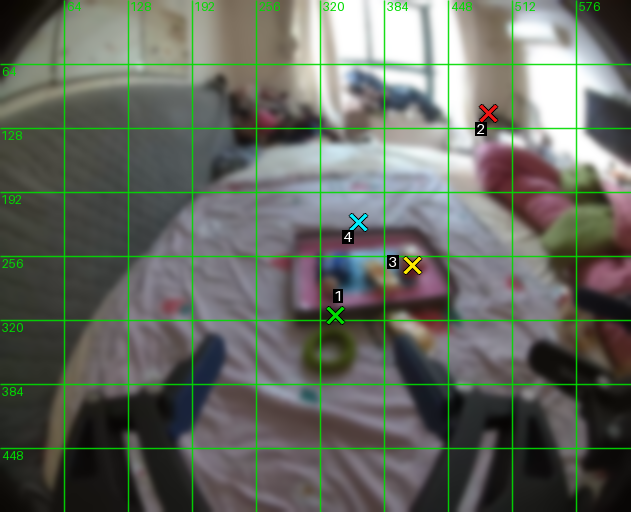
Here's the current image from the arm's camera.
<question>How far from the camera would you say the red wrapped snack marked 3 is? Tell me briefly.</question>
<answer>Looks like 16.9 inches.</answer>
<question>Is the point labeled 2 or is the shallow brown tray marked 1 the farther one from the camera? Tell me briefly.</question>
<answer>The point labeled 2 is further.</answer>
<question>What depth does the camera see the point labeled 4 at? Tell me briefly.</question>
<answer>Roughly 24.3 inches from the viewpoint.</answer>
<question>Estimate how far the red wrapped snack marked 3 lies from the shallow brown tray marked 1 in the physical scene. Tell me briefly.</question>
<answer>6.9 inches or so.</answer>
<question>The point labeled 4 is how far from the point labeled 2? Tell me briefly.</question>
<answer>Best guess: 125.5 inches.</answer>
